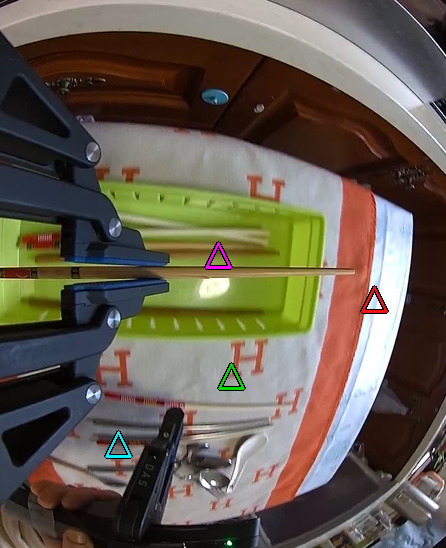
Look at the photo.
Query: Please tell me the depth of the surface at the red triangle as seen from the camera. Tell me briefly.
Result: Maybe 318mm.
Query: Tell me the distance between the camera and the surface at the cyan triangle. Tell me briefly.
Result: Close to 227mm.
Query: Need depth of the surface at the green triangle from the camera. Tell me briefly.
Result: Depth: 257mm.
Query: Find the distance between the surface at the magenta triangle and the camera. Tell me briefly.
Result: 229mm, roughly.
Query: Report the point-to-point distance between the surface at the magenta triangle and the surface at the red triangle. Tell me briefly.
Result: approx 259mm
